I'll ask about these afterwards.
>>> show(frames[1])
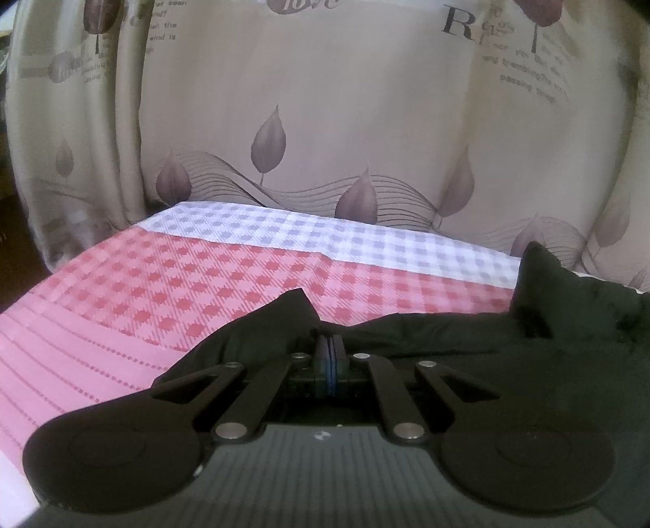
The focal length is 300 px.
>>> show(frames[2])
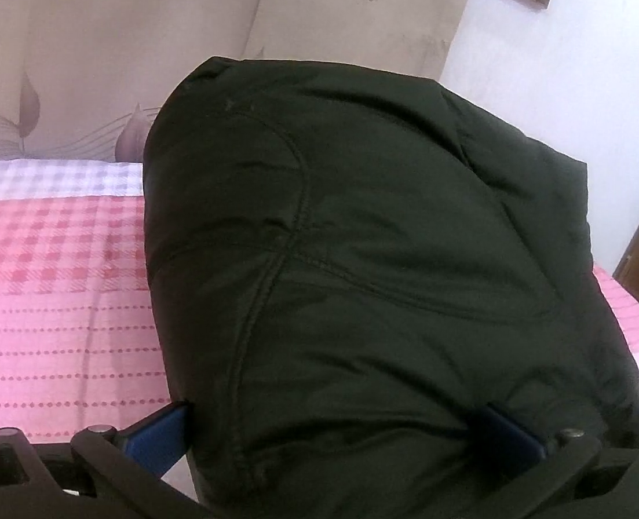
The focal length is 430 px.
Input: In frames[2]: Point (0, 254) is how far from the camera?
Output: Approx. 29.7 cm.
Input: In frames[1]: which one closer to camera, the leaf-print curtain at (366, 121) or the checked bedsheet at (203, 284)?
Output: The checked bedsheet.
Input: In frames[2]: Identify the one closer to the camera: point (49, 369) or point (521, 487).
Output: Point (521, 487).
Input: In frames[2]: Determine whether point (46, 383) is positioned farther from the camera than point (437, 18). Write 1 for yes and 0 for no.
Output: 0
